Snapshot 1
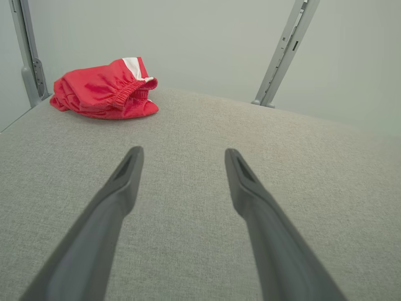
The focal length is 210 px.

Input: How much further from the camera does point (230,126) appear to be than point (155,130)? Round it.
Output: 6cm
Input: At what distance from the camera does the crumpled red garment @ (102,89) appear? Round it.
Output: 32cm
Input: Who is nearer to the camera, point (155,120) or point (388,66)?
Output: point (155,120)
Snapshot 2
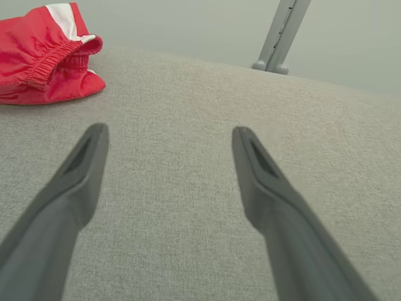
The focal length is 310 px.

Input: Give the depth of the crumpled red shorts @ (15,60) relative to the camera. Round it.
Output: 29cm
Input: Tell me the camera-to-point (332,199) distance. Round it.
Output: 33cm
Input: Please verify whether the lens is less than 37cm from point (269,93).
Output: no
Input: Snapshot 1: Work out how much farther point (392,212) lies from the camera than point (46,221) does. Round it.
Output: 13cm
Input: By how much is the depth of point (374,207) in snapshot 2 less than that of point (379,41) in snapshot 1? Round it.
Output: 45cm
